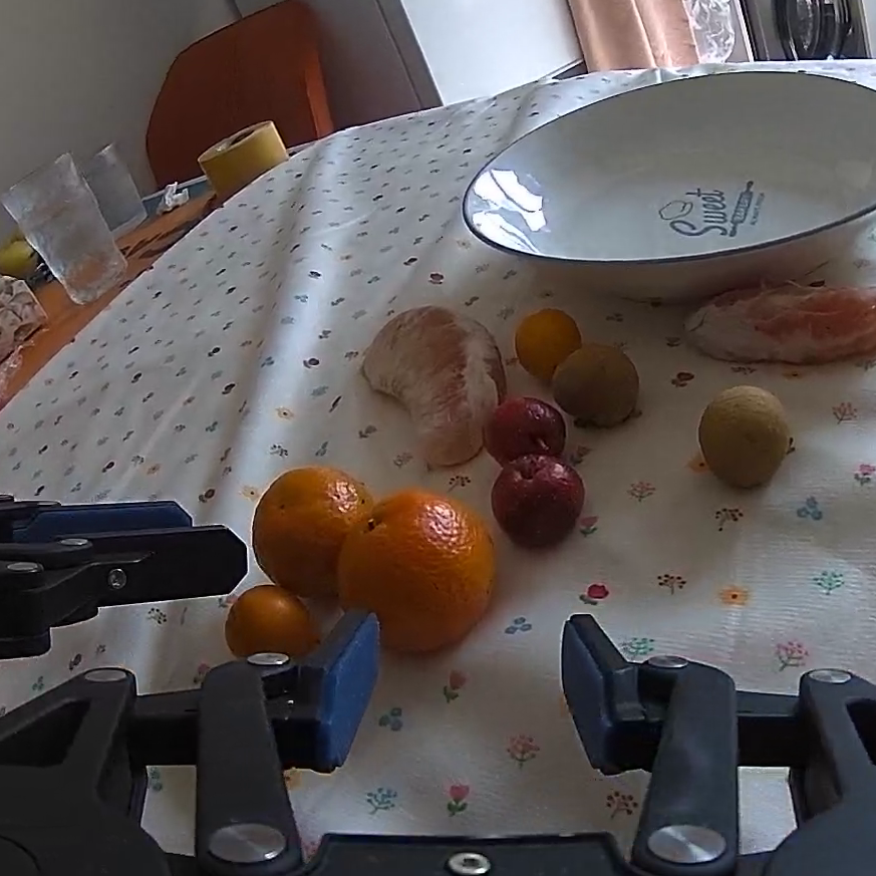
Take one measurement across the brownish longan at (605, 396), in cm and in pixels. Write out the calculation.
Real size ≈ 2.8 cm
Edges: (570, 352), (625, 421)
Size in pixels = sqrt((625 - 570)^2 + (421 - 352)^2) = 88 px
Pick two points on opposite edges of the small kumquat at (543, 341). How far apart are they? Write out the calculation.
Real size ≈ 2.4 cm
Edges: (521, 365), (568, 314)
Size in pixels = sqrt((568 - 521)^2 + (365 - 314)^2) = 69 px
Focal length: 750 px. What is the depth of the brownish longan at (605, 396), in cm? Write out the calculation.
Distance from the camera = focal length * real size / size in pixels = 750 * 2.8 / 88 = 23.9 cm
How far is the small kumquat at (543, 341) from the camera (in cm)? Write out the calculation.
Distance from the camera = focal length * real size / size in pixels = 750 * 2.4 / 69 = 26.1 cm
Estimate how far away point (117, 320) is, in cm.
49.0
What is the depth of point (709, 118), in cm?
35.1
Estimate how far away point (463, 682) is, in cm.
18.4
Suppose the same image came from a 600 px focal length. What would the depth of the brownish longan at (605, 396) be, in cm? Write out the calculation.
Distance from the camera = focal length * real size / size in pixels = 600 * 2.8 / 88 = 19.1 cm
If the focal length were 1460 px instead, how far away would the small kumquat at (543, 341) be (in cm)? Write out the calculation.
Distance from the camera = focal length * real size / size in pixels = 1460 * 2.4 / 69 = 50.8 cm
